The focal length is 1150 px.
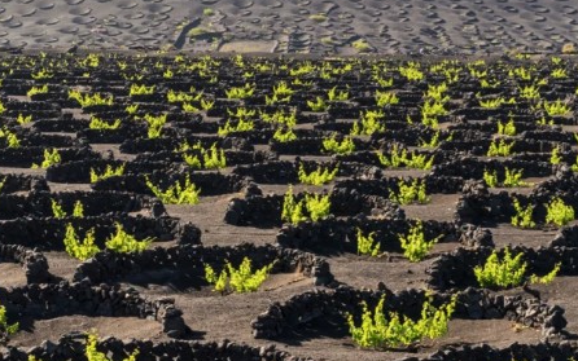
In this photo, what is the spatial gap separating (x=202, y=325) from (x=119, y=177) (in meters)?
10.2

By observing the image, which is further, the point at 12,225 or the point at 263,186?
the point at 263,186

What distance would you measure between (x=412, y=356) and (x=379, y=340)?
0.82 metres

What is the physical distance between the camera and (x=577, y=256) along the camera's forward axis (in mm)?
16870

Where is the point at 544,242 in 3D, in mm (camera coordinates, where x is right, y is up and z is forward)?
(4129, -1002, 18648)

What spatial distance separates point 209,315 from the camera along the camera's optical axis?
47.3 feet

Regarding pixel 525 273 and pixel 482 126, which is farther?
pixel 482 126

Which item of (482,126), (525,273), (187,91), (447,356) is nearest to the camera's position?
(447,356)

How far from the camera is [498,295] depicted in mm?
14468

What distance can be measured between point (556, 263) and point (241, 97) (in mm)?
27059

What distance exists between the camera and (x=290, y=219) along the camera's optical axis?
20427mm

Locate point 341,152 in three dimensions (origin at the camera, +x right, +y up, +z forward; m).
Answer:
(1.30, 0.71, 28.43)

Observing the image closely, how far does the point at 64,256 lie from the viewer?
17.9m

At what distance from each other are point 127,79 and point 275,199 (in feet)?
102

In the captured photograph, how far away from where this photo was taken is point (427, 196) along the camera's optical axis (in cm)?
2316

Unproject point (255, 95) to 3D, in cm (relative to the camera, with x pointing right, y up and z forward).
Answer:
(-127, 329, 4409)

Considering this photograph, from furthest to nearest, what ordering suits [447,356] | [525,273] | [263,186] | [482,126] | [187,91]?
[187,91] → [482,126] → [263,186] → [525,273] → [447,356]

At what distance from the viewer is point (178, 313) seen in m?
13.3

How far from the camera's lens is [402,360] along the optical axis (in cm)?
1162

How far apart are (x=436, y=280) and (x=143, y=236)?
5.75m

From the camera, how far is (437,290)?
15233 mm

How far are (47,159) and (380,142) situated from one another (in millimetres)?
8675

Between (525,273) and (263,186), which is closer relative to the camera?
(525,273)
